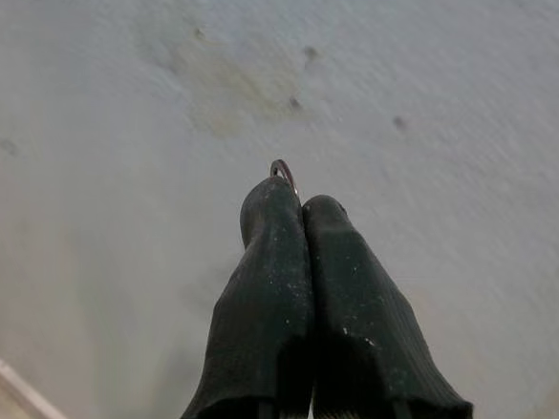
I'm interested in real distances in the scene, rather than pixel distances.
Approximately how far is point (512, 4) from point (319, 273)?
136mm

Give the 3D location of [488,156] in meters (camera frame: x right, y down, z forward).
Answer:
(0.089, -0.023, 0.164)

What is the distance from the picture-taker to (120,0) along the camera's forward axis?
228 millimetres

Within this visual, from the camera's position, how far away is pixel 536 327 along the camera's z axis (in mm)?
186

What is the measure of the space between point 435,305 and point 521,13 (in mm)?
140

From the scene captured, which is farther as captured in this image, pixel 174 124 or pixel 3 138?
pixel 3 138

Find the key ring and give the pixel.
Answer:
(282, 169)

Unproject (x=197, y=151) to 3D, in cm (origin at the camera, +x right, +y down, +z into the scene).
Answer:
(-5.3, -3.8, 24.8)

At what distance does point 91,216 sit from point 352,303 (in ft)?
1.103

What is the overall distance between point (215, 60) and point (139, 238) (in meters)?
0.170

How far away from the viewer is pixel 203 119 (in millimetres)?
235

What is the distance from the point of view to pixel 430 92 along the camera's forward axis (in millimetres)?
165

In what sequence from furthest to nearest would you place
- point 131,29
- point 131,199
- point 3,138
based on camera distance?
point 3,138 → point 131,199 → point 131,29

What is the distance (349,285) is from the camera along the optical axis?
64 millimetres

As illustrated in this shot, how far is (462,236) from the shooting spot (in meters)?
0.185

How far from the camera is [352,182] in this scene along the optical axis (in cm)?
20.2

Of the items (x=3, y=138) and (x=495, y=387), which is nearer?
(x=495, y=387)

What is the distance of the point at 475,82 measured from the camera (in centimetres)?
15.5
